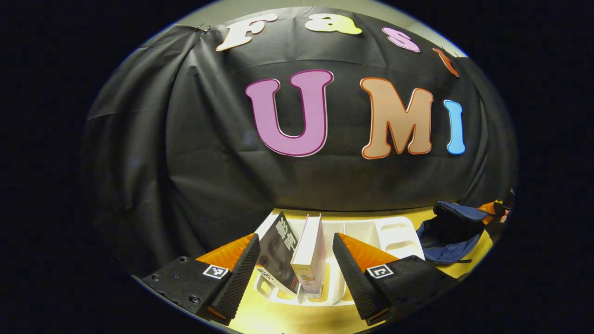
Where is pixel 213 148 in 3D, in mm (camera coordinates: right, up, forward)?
(-348, 103, 543)

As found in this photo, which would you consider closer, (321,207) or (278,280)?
(278,280)

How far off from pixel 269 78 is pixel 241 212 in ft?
2.24

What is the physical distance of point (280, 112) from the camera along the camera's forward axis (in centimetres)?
46.6

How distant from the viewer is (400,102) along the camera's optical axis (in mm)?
354

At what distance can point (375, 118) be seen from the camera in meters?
0.40

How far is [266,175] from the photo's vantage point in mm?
622

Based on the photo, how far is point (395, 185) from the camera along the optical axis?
51.1 cm

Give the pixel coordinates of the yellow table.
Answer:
(288, 320)

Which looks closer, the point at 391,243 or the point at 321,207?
the point at 391,243

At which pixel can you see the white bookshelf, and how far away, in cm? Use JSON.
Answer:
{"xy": [371, 232], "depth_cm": 32.6}

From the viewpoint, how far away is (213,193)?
1.920 ft

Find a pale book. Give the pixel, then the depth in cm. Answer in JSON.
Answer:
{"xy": [310, 253], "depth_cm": 18.8}

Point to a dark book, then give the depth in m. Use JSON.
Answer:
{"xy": [277, 250], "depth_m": 0.250}

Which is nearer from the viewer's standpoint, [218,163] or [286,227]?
[286,227]

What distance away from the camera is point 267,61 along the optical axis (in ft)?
1.29

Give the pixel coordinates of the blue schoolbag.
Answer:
[452, 232]

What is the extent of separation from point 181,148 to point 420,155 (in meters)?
0.95

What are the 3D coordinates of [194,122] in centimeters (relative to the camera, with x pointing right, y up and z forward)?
(-41.2, 21.5, 46.2)

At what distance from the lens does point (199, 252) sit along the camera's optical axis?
464mm

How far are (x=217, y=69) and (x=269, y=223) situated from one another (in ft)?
2.21

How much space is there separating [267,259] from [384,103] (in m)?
0.55
